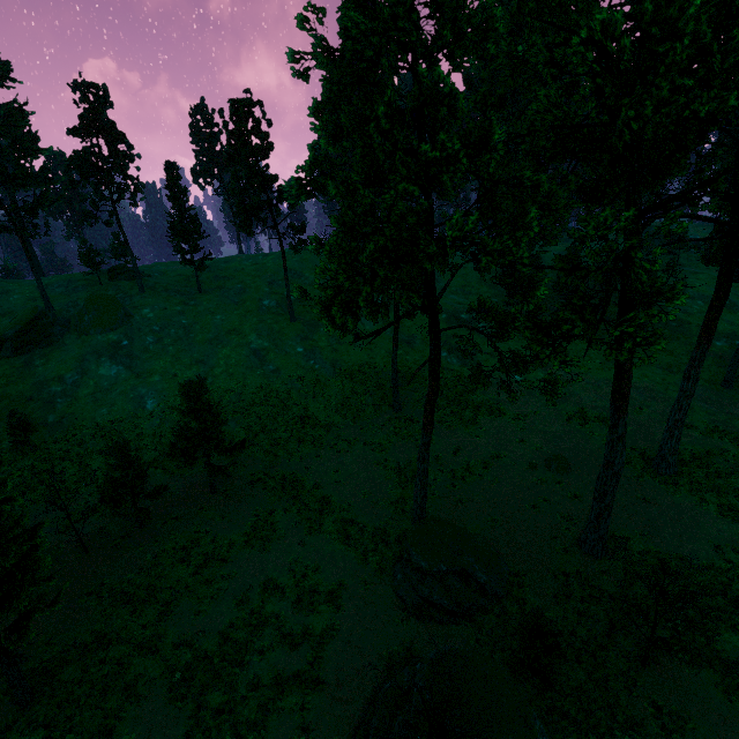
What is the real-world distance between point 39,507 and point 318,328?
30.9m

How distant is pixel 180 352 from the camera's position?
41.8 metres

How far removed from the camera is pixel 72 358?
38.1m

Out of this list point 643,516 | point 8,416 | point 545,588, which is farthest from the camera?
point 8,416

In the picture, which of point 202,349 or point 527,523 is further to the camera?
point 202,349

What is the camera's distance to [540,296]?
10539mm

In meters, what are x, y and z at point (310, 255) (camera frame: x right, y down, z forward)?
(-10.27, -19.65, 63.84)

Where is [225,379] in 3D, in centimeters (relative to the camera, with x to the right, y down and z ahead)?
(-1508, 103, 3875)

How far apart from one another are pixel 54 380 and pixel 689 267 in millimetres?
89057

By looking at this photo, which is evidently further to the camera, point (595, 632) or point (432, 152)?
point (595, 632)

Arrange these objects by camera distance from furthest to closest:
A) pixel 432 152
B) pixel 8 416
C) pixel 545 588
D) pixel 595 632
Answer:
pixel 8 416
pixel 545 588
pixel 595 632
pixel 432 152

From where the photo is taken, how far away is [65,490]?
26406 mm

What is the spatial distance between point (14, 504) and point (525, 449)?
2934cm

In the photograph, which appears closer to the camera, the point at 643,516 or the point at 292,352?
the point at 643,516

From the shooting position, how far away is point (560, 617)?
17.5 metres

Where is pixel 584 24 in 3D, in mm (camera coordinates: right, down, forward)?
(6857, -10975, 11766)

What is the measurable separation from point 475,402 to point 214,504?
23634mm

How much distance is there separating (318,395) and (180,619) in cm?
2190

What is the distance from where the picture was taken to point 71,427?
31594 mm

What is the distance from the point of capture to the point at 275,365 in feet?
136

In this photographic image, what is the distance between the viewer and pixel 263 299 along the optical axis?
171ft

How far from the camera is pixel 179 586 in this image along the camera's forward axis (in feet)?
64.6

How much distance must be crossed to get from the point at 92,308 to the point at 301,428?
30010mm
